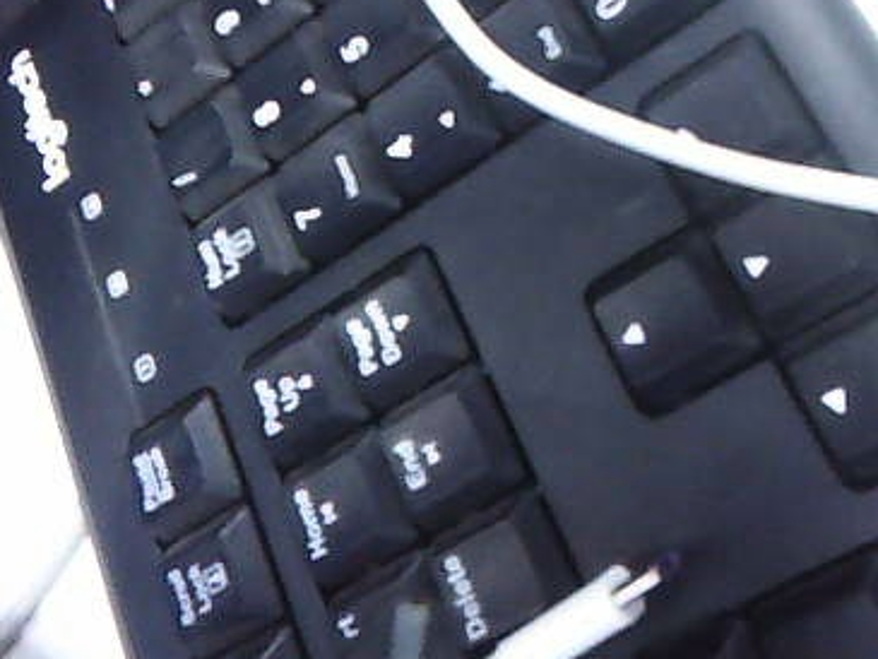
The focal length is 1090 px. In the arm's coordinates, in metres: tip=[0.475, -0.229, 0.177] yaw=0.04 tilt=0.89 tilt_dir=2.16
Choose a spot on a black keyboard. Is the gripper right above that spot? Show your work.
Black keyboard: pixel (390, 340)
Going straight down, the gripper lands at: (673, 562)
Error right in the picture ≈ -0.042 m
Error up in the picture ≈ 0.029 m
Picture right, in the arm's axes = (cos(yaw), sin(yaw)) = (cos(0.04), sin(0.04)) = (0.999, 0.040)
Picture up, in the arm's axes = (-sin(yaw), cos(yaw)) = (-0.040, 0.999)
Move = error right × picture right + error up × picture up = -0.042 × (0.999, 0.040) + 0.029 × (-0.040, 0.999) = (-0.043, 0.027) m
Goal = tip + move = (0.475, -0.229) + (-0.043, 0.027) = (0.432, -0.202) m
Distance to move = √((-0.043)² + 0.027²) = 0.051 m
Lined up (within 0.02 m)? 0.051 ≥ 0.02, so no
